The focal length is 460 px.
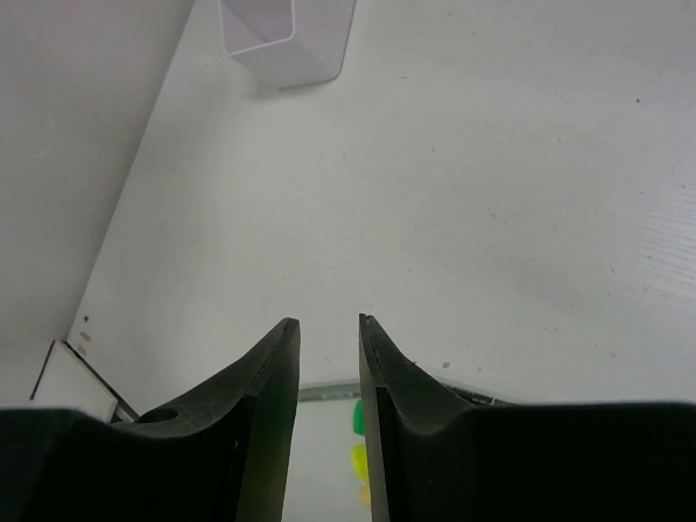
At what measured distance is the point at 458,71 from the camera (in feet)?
1.251

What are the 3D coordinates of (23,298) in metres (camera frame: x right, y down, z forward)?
(-0.439, 0.051, 0.614)

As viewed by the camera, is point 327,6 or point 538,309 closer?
point 538,309

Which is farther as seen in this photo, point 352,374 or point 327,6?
point 327,6

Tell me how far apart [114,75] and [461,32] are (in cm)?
47.0

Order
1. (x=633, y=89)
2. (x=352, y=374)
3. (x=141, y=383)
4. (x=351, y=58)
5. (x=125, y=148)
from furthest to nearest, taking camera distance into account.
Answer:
(x=125, y=148), (x=141, y=383), (x=351, y=58), (x=352, y=374), (x=633, y=89)

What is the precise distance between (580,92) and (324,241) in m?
0.232

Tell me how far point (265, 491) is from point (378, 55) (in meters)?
0.422

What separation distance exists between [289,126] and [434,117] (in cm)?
16.5

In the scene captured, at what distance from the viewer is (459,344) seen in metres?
0.332

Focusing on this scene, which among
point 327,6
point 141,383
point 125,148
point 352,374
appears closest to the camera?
point 352,374

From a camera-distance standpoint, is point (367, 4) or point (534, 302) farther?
point (367, 4)

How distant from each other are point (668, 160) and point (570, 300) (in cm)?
10.4

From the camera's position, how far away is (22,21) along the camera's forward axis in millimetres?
528

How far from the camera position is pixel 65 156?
1.966 ft

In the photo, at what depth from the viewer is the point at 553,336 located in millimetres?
299

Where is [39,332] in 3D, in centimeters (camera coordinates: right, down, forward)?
(-43.8, 10.2, 64.2)

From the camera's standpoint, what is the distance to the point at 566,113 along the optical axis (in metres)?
0.325

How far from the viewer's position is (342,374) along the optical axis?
0.382 m

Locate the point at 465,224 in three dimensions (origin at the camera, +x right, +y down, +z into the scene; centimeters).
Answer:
(8.9, -2.8, 34.9)

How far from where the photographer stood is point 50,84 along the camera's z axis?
0.564m

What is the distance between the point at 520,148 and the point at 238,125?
12.79 inches

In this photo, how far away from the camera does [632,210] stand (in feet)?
0.948
